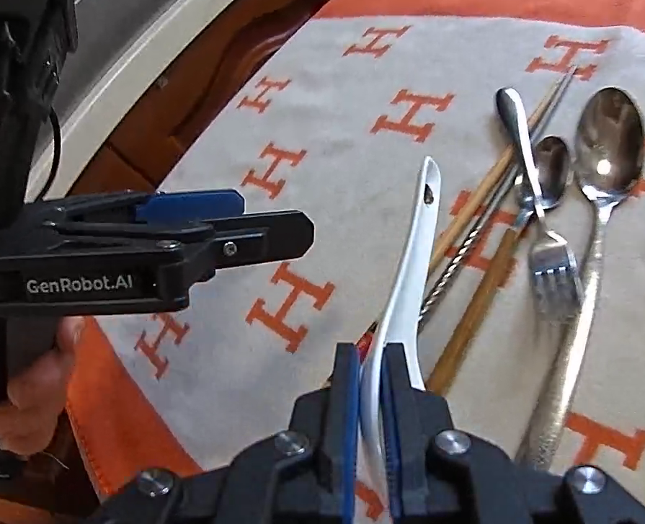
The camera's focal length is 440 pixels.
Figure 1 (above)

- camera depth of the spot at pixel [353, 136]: 29.5 cm.
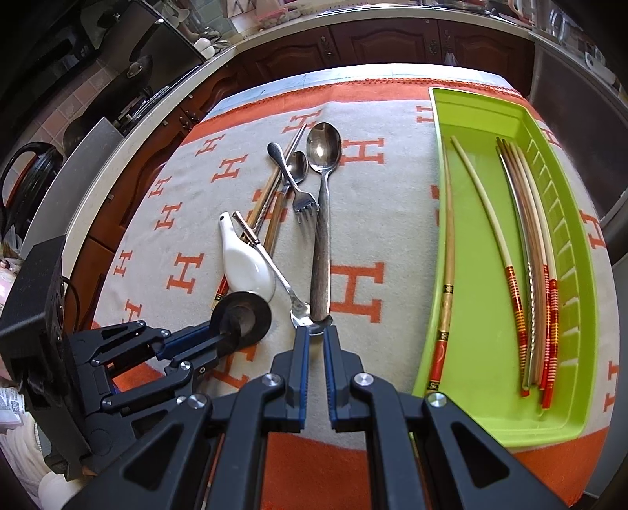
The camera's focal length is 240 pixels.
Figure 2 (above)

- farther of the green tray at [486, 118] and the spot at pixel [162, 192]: The spot at pixel [162, 192].
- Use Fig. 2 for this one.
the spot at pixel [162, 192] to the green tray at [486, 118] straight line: 46.9 cm.
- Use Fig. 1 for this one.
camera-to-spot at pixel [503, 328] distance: 18.2 cm.
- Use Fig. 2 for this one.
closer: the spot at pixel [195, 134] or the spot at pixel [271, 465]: The spot at pixel [271, 465].
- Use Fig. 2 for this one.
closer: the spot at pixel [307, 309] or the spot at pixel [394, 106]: The spot at pixel [307, 309].
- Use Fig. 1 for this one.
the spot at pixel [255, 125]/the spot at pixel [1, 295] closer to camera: The spot at pixel [1, 295].
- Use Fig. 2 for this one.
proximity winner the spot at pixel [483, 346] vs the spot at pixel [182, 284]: The spot at pixel [483, 346].
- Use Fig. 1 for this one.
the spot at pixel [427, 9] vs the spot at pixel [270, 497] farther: The spot at pixel [427, 9].
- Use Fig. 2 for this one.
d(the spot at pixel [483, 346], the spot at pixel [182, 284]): 26.4 cm.
